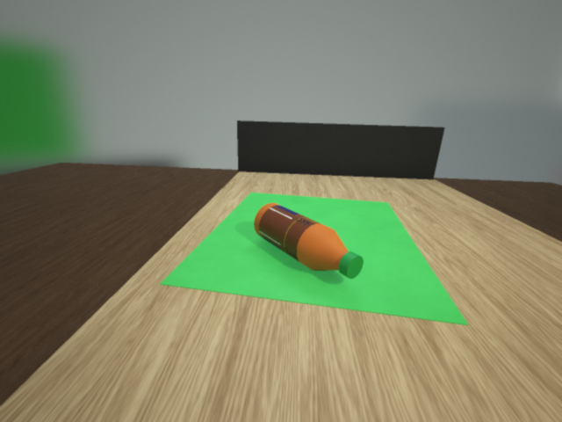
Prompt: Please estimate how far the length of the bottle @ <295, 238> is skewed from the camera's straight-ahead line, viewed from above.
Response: 38°

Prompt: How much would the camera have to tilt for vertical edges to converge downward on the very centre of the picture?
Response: 70°

